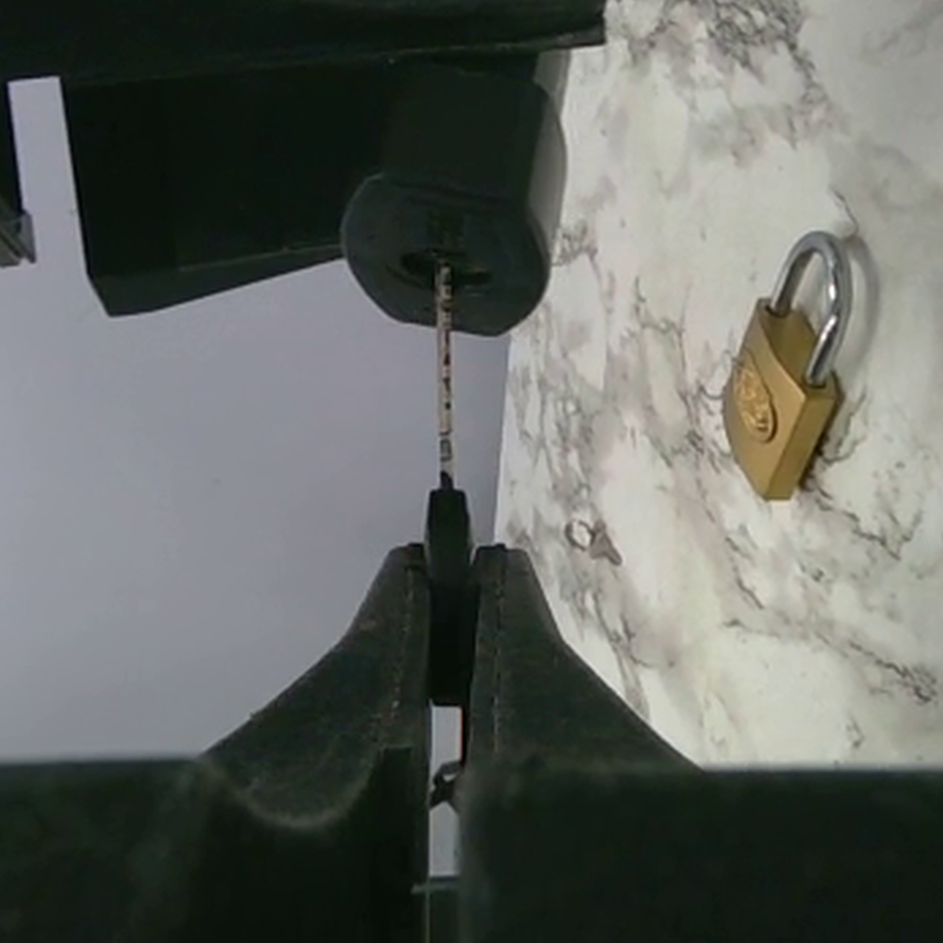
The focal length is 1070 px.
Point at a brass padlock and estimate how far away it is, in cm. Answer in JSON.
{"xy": [784, 398], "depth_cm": 23.1}
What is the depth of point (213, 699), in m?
0.72
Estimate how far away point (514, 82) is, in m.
0.13
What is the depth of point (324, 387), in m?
0.68
